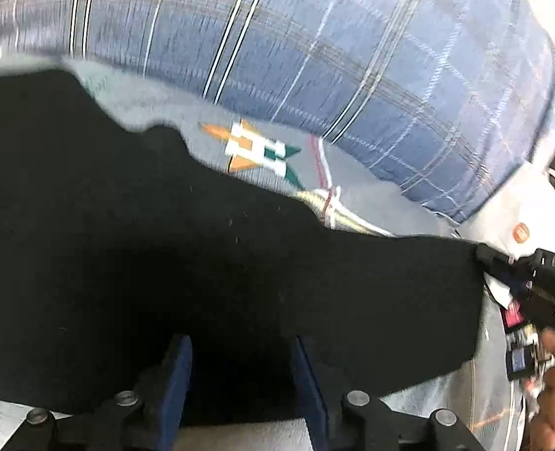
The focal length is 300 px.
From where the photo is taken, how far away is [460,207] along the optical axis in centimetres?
50.9

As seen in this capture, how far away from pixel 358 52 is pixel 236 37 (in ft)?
0.45

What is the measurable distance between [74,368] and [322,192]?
24.4 cm

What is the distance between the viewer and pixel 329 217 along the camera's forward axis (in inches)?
10.65

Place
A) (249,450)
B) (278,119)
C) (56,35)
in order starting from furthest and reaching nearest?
(278,119), (56,35), (249,450)

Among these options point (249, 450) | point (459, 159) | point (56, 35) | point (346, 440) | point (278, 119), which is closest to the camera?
point (346, 440)

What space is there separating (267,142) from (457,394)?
1.101 ft

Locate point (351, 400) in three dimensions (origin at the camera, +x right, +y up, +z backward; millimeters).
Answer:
(22, -47, -72)

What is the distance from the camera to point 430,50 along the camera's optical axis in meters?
0.30

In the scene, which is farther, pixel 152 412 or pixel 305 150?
pixel 305 150

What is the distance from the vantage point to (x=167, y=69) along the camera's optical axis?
0.902ft

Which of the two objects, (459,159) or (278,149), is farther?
(459,159)

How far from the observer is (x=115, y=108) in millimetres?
206

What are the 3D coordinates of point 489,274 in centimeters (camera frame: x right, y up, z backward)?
(22.5, -4.2, -25.9)

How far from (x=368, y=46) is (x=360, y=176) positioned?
0.16 meters

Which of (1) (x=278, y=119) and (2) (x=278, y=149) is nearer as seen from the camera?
(2) (x=278, y=149)

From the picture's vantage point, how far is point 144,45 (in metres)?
0.25

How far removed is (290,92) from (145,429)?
0.34 m

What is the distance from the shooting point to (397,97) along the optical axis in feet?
1.12

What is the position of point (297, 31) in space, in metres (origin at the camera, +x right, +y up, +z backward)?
(0.027, 0.206, -0.273)

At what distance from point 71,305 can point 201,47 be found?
0.27m

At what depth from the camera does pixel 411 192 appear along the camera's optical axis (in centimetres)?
46.6

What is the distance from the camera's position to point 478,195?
1.605ft
